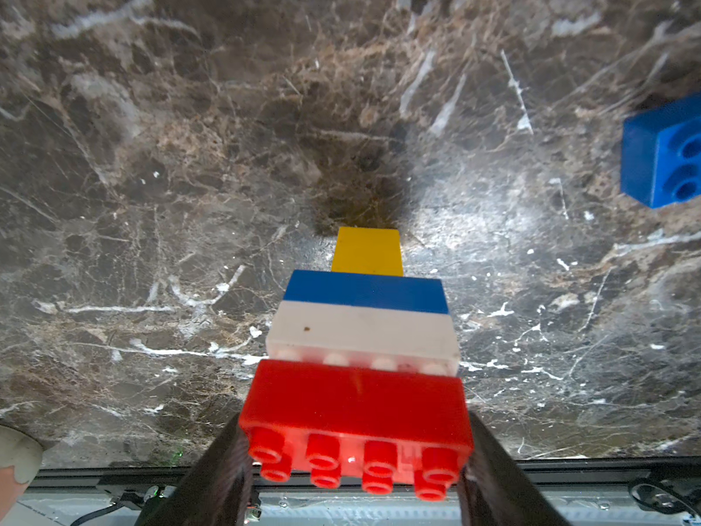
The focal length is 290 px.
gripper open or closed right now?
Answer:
It's closed around a red brick.
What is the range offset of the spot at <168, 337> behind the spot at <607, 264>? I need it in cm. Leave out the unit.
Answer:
6.1
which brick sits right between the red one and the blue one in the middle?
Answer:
the white brick
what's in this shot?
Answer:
A gripper holds a red studded brick lined up with white, blue and yellow ones over a brown marbled surface, with another blue brick off to the right.
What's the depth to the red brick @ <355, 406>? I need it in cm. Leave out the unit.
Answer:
8.3
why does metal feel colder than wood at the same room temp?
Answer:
Metal conducts heat away from your skin faster than wood does.
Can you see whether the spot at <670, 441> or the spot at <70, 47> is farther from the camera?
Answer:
spot at <670, 441>
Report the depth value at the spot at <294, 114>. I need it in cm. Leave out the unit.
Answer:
13.1
